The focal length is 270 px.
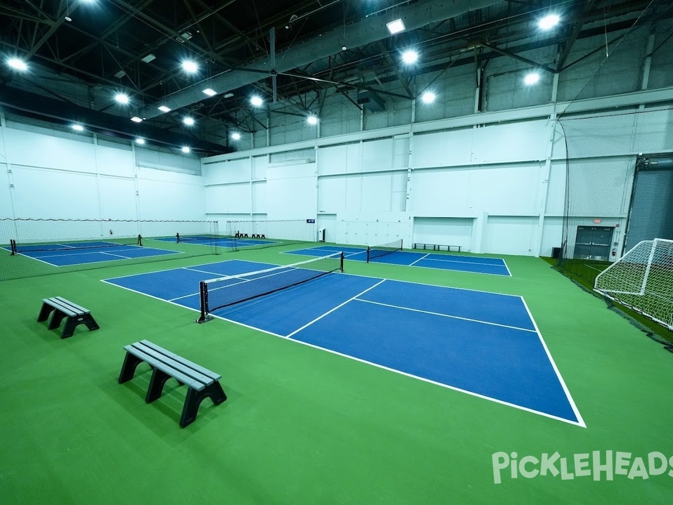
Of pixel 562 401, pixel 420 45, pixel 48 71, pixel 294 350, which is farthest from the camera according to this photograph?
pixel 48 71

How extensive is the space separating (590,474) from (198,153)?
116ft

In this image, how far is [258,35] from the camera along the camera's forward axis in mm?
14596

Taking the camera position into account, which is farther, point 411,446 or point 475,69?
point 475,69

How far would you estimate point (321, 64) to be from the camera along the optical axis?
60.7ft

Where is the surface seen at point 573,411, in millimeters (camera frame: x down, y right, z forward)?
(2014, 3010, 3383)

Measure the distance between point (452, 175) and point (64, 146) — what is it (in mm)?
29462

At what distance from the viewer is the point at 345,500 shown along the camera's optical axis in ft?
7.48

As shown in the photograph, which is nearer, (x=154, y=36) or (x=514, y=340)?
(x=514, y=340)

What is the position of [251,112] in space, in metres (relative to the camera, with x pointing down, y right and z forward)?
(-13.30, -8.05, 25.71)

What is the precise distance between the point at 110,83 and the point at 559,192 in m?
30.3

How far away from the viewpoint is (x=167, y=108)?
63.0ft

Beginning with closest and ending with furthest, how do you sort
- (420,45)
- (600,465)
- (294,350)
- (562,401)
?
(600,465), (562,401), (294,350), (420,45)

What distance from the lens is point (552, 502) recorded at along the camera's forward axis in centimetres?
229

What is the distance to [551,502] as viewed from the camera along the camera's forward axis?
230 cm

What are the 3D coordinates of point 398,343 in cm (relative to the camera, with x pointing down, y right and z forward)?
(175, 120, 515)

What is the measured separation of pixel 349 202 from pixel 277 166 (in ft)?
28.1

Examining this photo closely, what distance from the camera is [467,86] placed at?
59.1ft

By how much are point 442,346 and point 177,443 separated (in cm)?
431

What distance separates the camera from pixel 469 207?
18.4 m

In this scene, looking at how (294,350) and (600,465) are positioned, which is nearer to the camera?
(600,465)

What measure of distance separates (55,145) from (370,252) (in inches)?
987

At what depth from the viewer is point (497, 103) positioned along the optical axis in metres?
17.5
